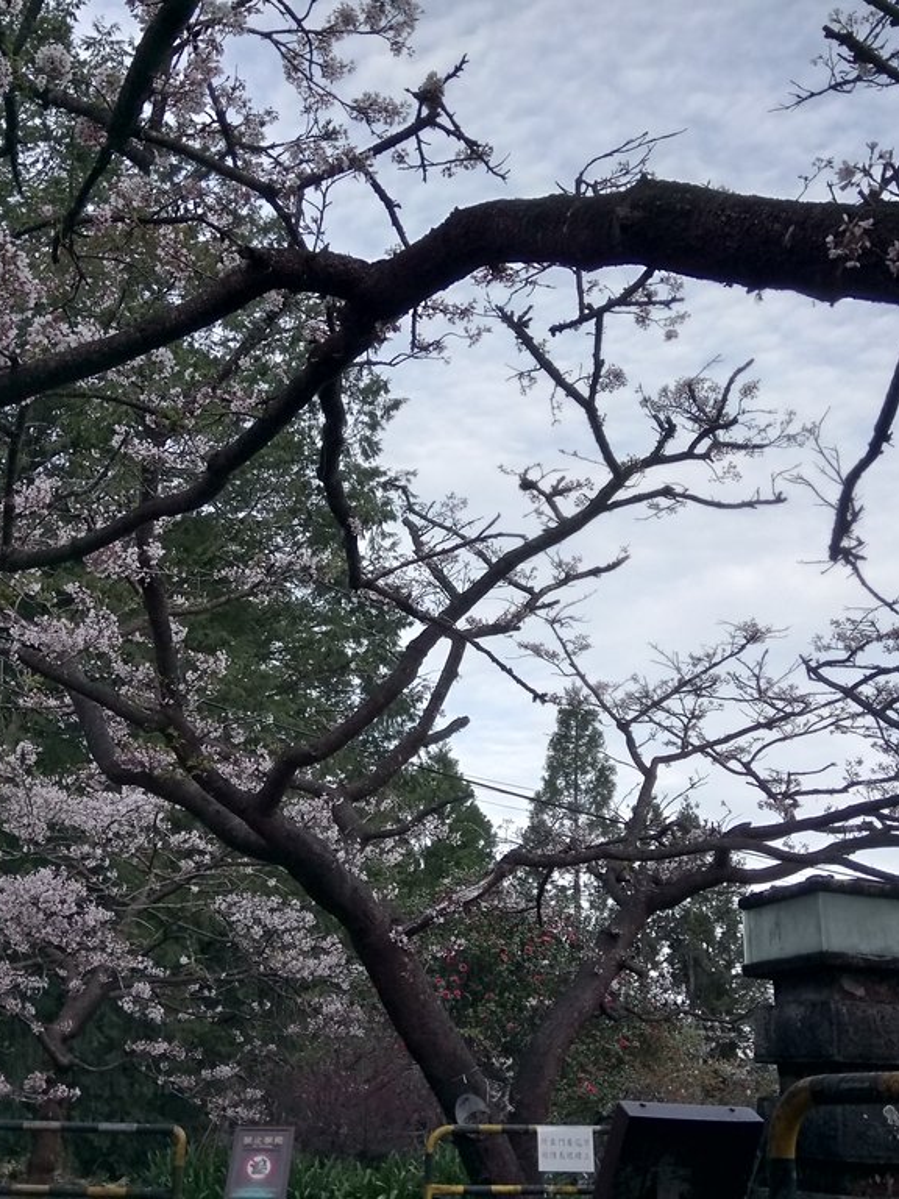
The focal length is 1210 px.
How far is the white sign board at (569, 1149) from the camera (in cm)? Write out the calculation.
Edge pixels: (536, 1149), (595, 1149)
Physical size ≈ 33.3 cm
Apparent size = 595 - 536 = 59 px
Distance = focal length · physical size / apparent size = 1210 · 33.3 / 59 = 682.9 cm
